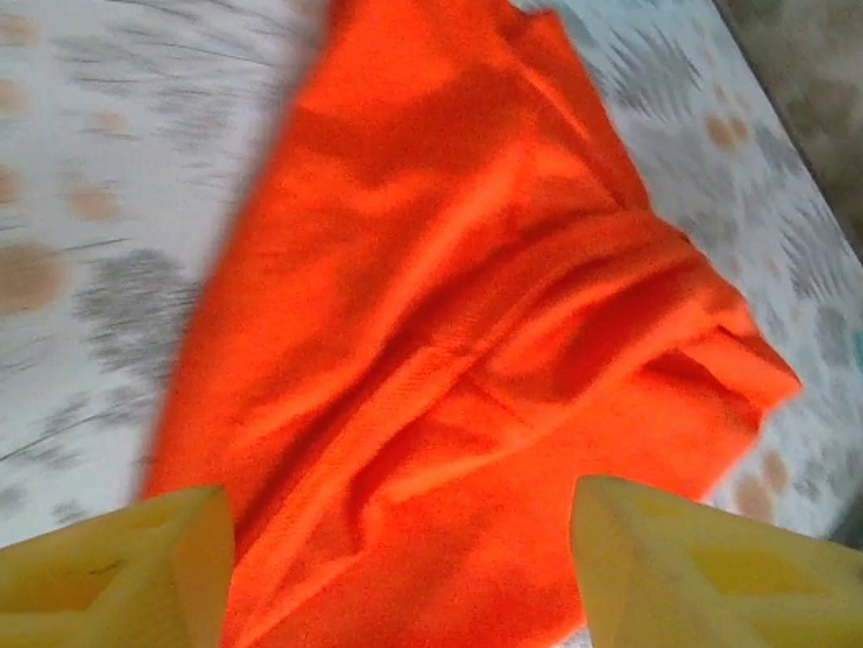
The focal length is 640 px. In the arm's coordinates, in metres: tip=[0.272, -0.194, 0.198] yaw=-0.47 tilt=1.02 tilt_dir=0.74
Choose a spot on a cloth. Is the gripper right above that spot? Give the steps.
Cloth: pixel (452, 319)
Where the gripper would land: (155, 567)
Error right in the image ≈ 0.107 m
Error up in the image ≈ 0.105 m
Image right, in the arm's axes = (cos(yaw), sin(yaw)) = (cos(-0.47), sin(-0.47)) = (0.892, -0.453)
Image up, in the arm's axes = (-sin(yaw), cos(yaw)) = (0.453, 0.892)
Move = error right × image right + error up × image up = 0.107 × (0.892, -0.453) + 0.105 × (0.453, 0.892) = (0.143, 0.045) m
Target = tip + move = (0.272, -0.194) + (0.143, 0.045) = (0.415, -0.149) m
Distance to move = √(0.143² + 0.045²) = 0.150 m
Lined up (within 0.02 m)? 0.150 ≥ 0.02, so no
